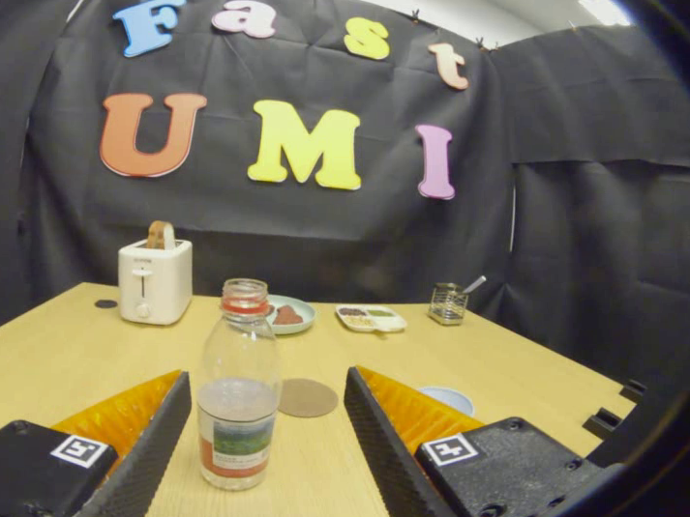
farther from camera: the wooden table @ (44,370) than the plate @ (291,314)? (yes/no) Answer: no
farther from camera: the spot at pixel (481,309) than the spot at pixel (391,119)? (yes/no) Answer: yes
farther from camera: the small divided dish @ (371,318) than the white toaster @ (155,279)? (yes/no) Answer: yes
